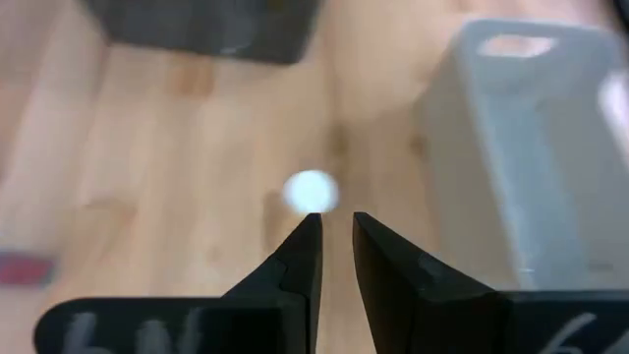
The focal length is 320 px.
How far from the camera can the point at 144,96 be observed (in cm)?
25.1

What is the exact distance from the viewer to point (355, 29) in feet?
1.00

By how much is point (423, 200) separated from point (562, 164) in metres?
0.13

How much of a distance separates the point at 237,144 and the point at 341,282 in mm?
128

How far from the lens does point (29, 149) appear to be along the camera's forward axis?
224mm

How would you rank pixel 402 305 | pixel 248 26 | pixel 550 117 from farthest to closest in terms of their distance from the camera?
pixel 550 117, pixel 248 26, pixel 402 305

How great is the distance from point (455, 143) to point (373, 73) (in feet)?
0.36

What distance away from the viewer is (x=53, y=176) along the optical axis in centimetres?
22.0

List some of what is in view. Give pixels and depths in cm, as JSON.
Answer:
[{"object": "white cap", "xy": [310, 192], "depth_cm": 17.9}]

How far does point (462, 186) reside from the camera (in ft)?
0.70

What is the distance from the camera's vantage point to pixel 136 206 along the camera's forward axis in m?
0.22

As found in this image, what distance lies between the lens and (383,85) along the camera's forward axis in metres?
0.29

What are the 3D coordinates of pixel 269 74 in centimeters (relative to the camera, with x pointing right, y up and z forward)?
(-3.7, 8.6, 27.5)

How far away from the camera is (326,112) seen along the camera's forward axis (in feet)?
0.88

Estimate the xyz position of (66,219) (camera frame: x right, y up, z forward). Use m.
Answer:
(-0.164, -0.030, 0.211)

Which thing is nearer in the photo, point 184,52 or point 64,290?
point 64,290

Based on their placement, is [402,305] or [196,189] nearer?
[402,305]

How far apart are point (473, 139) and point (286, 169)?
13.0 centimetres
